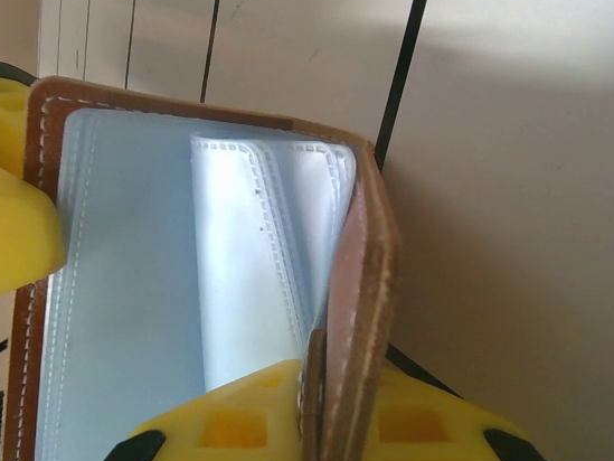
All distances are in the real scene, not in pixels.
Calculate the distance from pixel (191, 307) to pixel (320, 38). Answer in a sentence. The distance is about 8.0 centimetres.
Pixel (320, 38): less than 7 centimetres from camera? Return a boolean. false
What distance is there between pixel (164, 197) and pixel (359, 321)? Tell me briefly. Somewhere around 5.6 centimetres.
